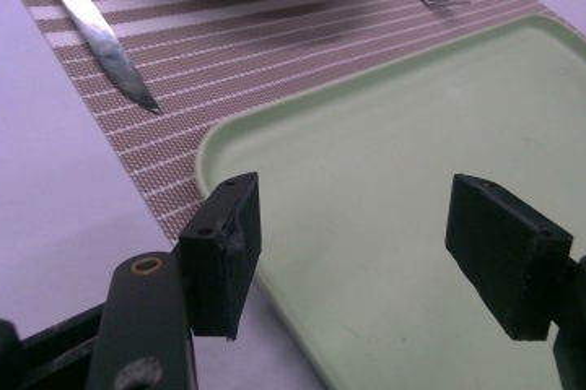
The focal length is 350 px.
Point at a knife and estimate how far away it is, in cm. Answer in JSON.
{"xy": [109, 52], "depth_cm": 18.8}
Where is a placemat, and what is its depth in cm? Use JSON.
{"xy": [228, 54], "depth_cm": 21.4}
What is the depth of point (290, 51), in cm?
23.0
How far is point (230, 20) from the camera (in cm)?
23.1
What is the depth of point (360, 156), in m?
0.195
